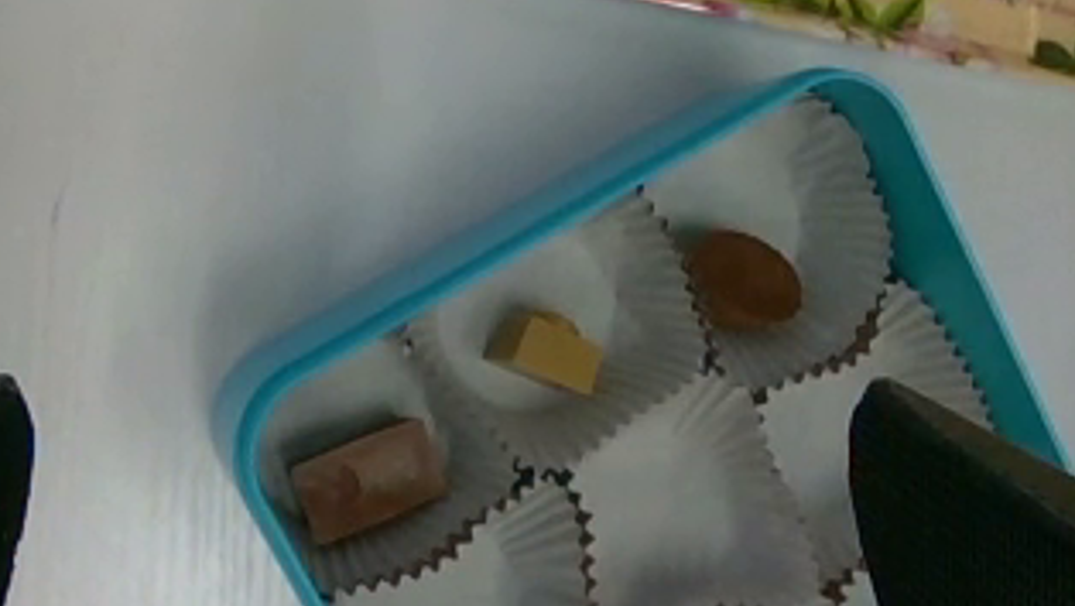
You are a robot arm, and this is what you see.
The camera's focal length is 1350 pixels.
To help a person at the camera spot the brown-pink block seen at (368, 474), should I tell them it's left or right of the small tan cube seen at (556, 347)? left
To decrease the gap between the brown-pink block seen at (368, 474) and the small tan cube seen at (556, 347) by moving only the brown-pink block seen at (368, 474), do I sweep it right or left in the image? right
